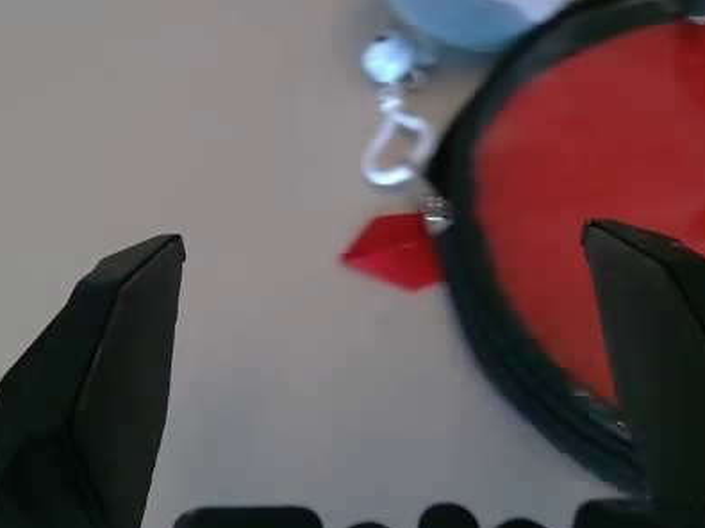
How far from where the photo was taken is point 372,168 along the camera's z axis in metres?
0.24

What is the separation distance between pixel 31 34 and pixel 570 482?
30.0 cm

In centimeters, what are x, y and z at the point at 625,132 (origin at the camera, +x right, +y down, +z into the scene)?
(8.5, -4.1, 22.0)

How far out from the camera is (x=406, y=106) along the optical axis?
0.26m

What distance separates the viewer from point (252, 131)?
0.26m

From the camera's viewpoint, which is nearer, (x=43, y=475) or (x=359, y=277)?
(x=43, y=475)

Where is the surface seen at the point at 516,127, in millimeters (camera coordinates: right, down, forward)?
(53, -45, 230)

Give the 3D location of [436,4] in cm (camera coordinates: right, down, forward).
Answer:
(2.7, -8.4, 22.5)

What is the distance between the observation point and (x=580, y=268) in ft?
0.66

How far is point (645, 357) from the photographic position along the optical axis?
10.1 cm

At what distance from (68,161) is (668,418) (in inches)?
9.64

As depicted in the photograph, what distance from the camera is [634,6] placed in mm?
232

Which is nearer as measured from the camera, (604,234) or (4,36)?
(604,234)

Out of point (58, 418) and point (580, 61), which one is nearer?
point (58, 418)

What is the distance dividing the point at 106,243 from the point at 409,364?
119mm

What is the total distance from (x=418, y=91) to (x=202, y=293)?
4.19 inches

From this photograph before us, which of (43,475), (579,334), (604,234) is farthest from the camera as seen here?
(579,334)

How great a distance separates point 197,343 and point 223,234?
0.04 m

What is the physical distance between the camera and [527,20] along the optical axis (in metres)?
0.23

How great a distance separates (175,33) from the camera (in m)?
0.30

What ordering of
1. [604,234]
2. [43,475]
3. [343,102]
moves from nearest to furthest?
[43,475], [604,234], [343,102]

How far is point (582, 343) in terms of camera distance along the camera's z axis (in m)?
0.19

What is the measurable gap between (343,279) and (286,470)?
0.06 meters
